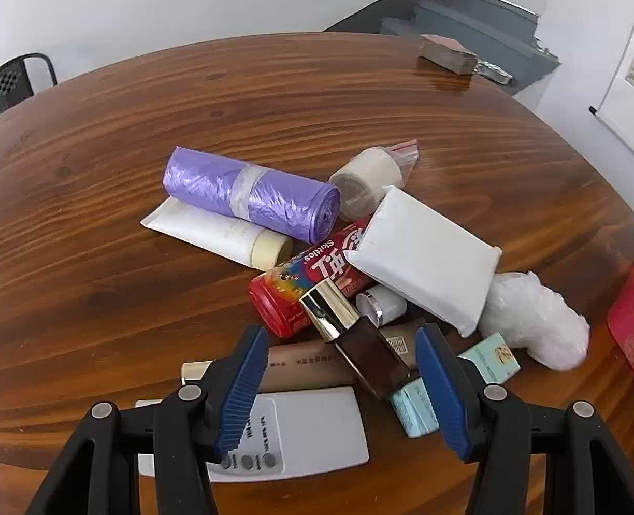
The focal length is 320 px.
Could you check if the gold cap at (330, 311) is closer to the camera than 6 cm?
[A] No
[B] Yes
[A]

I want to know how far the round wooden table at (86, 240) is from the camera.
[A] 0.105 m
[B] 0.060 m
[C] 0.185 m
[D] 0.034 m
[C]

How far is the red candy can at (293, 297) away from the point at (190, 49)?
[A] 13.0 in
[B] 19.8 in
[B]

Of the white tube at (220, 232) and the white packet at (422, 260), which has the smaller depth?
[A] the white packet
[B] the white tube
[A]

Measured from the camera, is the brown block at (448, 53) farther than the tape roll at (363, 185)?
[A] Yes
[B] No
[A]

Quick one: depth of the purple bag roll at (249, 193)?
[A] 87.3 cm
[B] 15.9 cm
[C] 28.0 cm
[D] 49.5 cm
[B]

